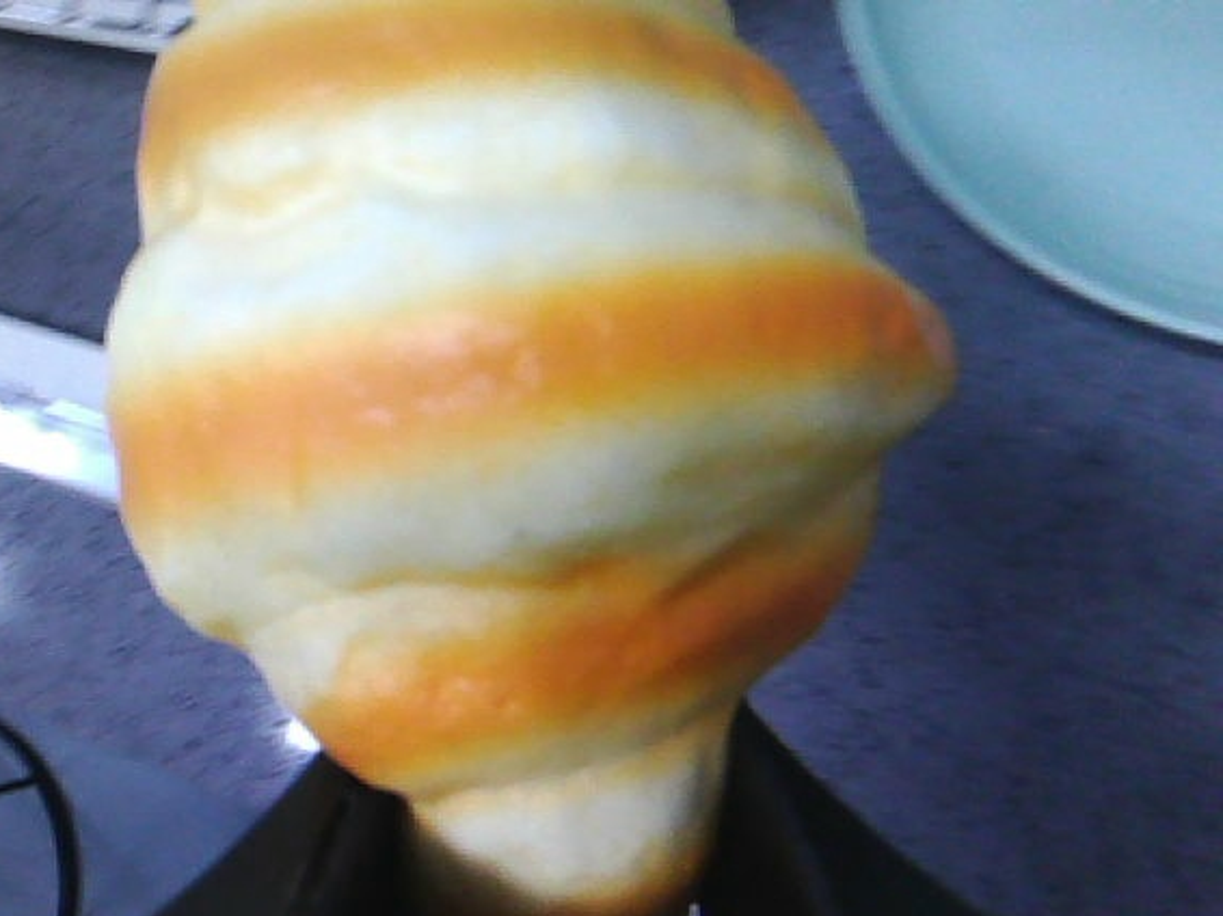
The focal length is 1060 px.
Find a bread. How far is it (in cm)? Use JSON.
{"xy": [519, 357], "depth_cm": 7.3}
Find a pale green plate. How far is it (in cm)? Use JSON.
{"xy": [1062, 119], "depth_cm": 25.1}
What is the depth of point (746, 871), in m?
0.092
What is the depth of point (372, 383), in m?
0.074
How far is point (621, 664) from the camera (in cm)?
8.3
